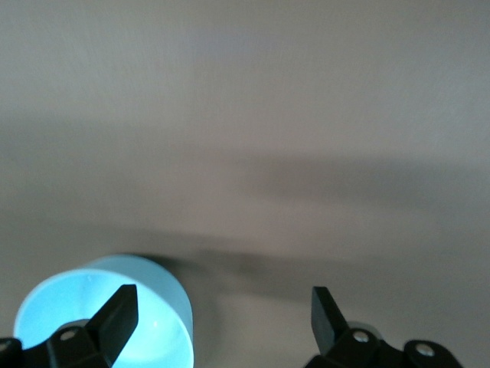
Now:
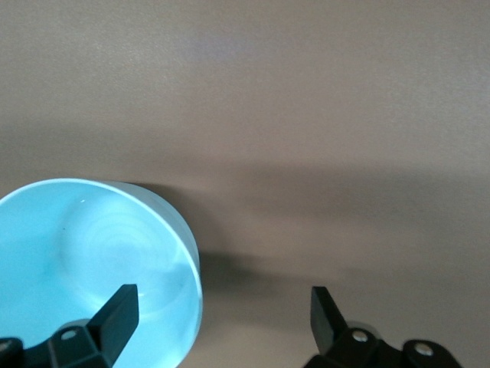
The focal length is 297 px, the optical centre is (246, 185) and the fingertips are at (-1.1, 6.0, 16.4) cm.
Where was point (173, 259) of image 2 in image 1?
[170, 313]
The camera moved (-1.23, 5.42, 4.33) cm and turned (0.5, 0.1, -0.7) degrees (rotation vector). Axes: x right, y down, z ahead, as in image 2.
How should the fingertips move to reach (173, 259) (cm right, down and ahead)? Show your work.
Match in image 1: (170, 313)
Lens distortion: small
Without the rotation = (170, 313) rotated by (-0.5, -0.1, 0.7) degrees = (168, 315)
Shift in y = 315 - 259 = 56 px
Pixels from centre = 315 - 185 = 130 px
Depth = (focal length · move down - pixels from centre · move ahead) / shift = (297 · 5.42 - 130 · 4.33) / 56 = (1609.74 - 562.9) / 56 = 1046.84 / 56 = 18.7 cm
Right of the camera = (x - centre x) · depth / focal length = (173 - 246) · 18.7 / 297 = -4.6 cm
Down from the camera = (y - centre y) · depth / focal length = (259 - 185) · 18.7 / 297 = 4.7 cm
Offset = (right, down, depth) - fingertips = (-4.6, 4.7, 18.7) - (-1.1, 6.0, 16.4) = (-3.5, -1.3, 2.3) cm
Between the fingers? no
